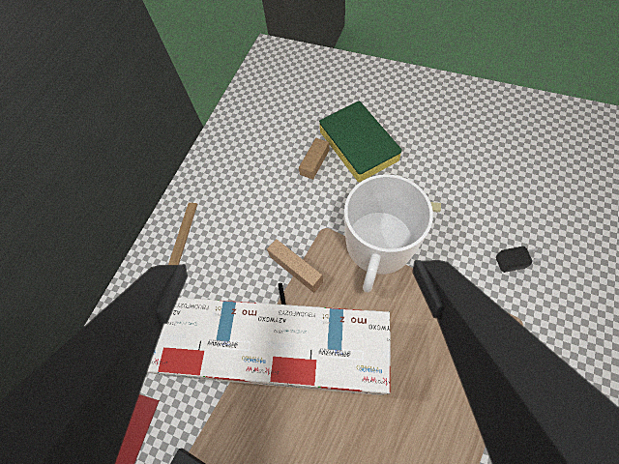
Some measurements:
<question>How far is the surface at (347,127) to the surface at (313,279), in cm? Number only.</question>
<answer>23.0</answer>
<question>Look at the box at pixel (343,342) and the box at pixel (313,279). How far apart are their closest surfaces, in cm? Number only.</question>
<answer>3.6</answer>
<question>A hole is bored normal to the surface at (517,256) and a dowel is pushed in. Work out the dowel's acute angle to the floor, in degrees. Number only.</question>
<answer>89</answer>
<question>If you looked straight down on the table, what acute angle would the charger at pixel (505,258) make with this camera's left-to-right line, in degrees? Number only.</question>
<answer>10</answer>
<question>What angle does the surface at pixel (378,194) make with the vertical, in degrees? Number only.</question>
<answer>3</answer>
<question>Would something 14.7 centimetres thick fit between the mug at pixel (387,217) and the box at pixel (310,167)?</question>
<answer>No</answer>
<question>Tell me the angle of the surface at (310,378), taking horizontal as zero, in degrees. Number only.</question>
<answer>0</answer>
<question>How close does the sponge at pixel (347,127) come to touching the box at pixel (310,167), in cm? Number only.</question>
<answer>0.4</answer>
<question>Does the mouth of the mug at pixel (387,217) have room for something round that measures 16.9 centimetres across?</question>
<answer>No</answer>
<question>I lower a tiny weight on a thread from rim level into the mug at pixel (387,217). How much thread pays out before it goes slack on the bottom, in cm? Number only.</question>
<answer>7.8</answer>
